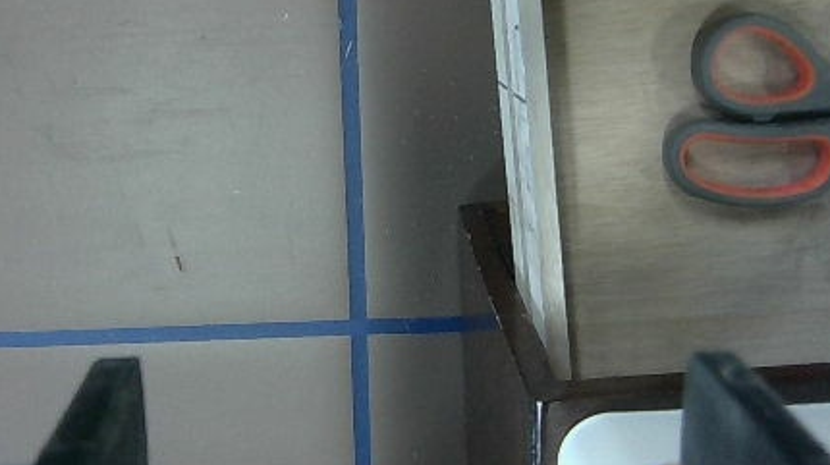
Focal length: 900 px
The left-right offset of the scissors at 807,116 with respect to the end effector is 16.9 cm to the right.
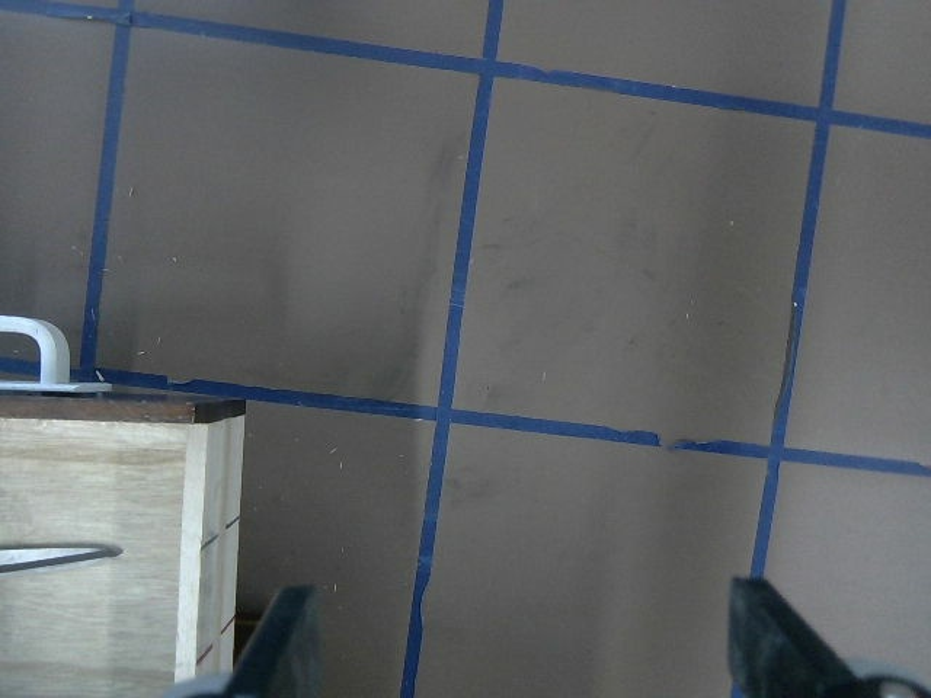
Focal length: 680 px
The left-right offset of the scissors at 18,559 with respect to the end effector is 24.0 cm to the left.
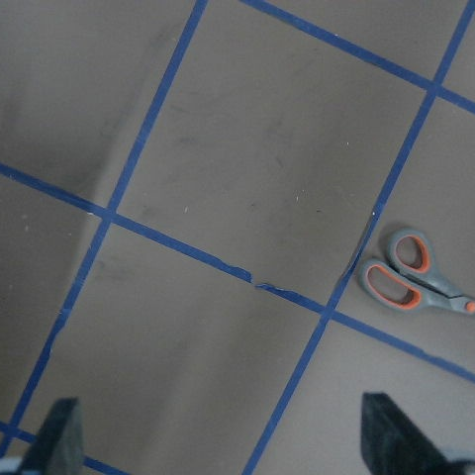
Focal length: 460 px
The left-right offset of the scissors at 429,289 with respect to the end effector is 22.9 cm to the right.
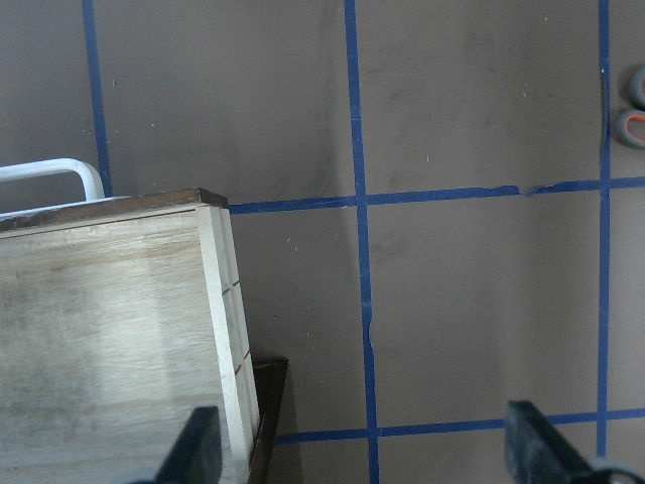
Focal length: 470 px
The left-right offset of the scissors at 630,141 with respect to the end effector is 27.3 cm to the right.
